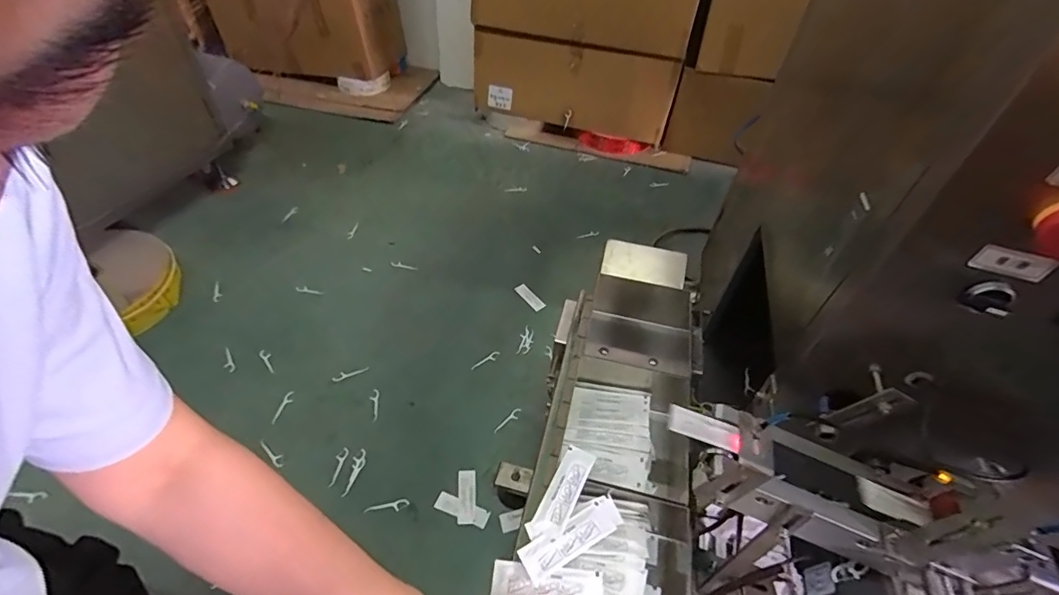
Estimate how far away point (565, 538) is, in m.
0.42
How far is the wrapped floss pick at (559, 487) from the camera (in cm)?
45.1
